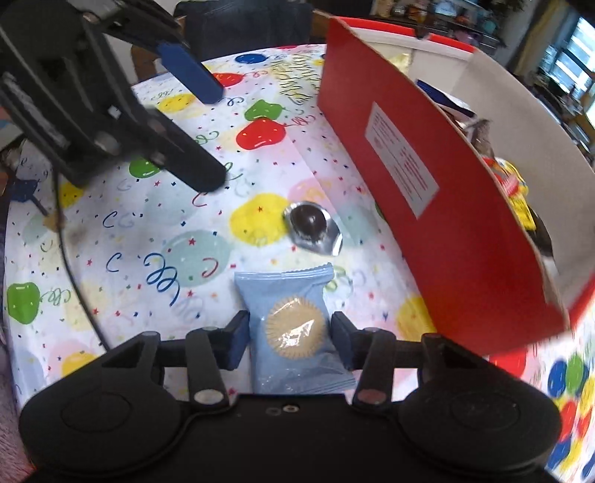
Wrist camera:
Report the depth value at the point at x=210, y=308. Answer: 6.8 in.
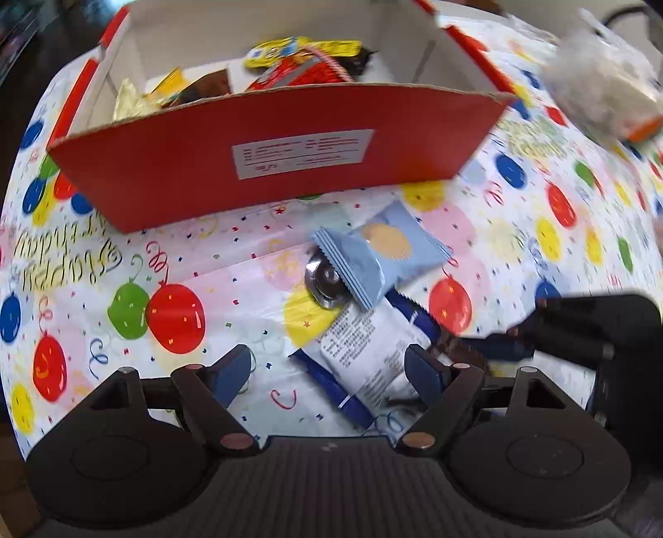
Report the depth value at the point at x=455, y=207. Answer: 9.5 in.
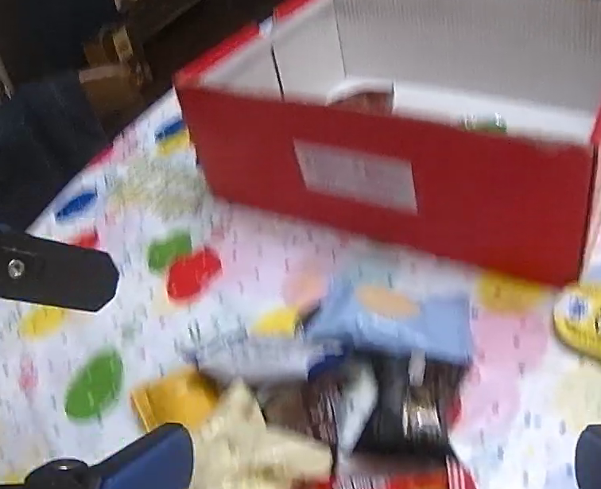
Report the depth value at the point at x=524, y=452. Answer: 10.2 in.
